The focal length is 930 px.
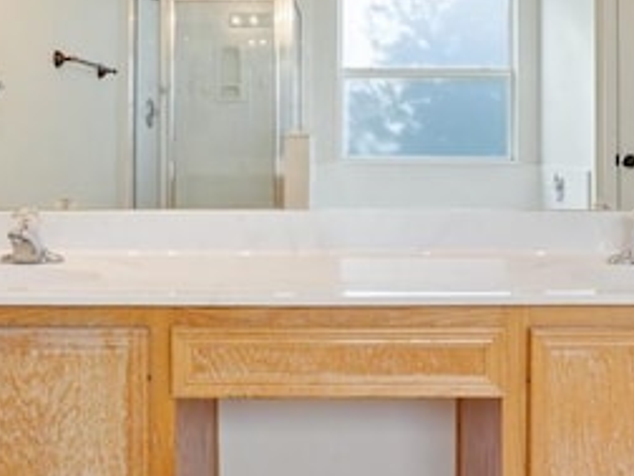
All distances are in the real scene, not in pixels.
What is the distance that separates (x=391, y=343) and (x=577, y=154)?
2.47ft

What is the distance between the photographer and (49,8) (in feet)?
7.09

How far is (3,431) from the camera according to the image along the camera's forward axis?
5.51ft

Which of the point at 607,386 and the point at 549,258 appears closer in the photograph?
the point at 607,386

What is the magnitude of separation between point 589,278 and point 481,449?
40 centimetres

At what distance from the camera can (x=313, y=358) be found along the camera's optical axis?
1650 millimetres

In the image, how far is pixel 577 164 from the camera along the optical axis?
82.9 inches

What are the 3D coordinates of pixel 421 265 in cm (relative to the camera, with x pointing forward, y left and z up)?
(204, -23, -6)

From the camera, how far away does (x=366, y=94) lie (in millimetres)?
2152

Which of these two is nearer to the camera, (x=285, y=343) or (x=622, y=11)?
(x=285, y=343)

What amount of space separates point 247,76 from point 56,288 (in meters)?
0.69

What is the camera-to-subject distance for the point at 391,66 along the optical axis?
7.06 ft

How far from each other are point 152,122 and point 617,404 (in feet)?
3.87

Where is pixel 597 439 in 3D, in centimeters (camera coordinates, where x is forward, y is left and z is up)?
(164, -49, -35)

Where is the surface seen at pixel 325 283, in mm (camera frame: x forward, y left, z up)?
(1774, -18, -82)

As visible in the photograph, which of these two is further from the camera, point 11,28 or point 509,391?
point 11,28

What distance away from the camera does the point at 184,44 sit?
2.14m

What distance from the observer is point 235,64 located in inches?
84.5

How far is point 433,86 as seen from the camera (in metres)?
2.14

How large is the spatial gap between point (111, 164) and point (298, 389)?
802 millimetres

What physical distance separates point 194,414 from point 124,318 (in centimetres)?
36
